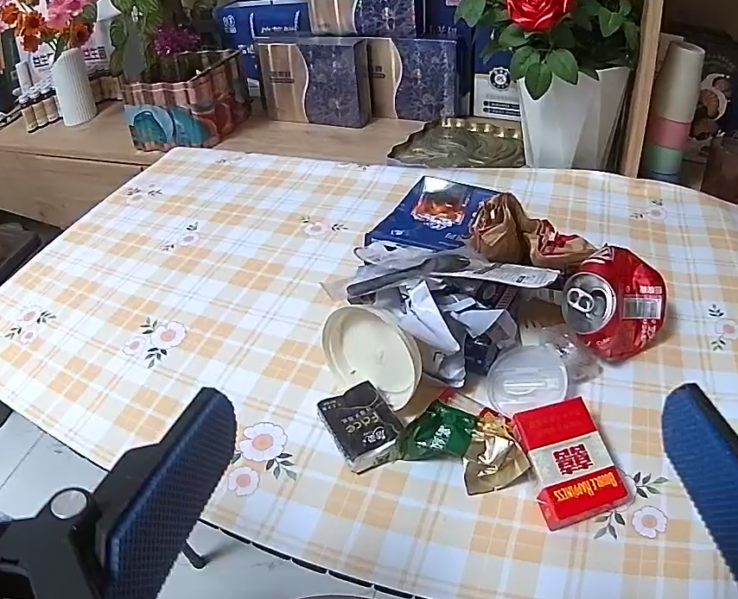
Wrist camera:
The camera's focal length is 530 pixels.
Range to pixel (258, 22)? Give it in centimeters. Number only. 101.2
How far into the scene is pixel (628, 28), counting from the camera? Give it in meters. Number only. 0.549
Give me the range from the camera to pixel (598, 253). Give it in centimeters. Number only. 41.0
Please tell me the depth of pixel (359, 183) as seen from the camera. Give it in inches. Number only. 28.4
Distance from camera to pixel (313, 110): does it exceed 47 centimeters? yes
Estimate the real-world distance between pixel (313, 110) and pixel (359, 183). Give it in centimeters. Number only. 33.2
